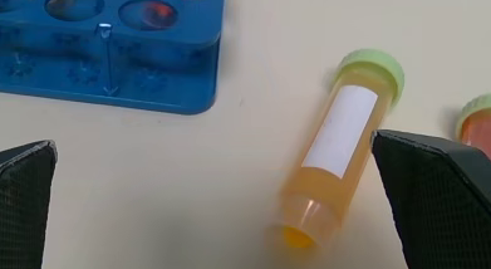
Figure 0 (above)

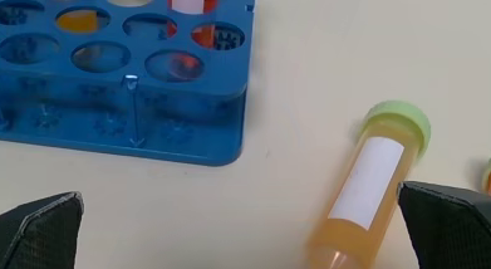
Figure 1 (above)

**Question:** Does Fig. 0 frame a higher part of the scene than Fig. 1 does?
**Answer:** no

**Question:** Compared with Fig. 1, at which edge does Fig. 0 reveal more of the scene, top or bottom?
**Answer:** bottom

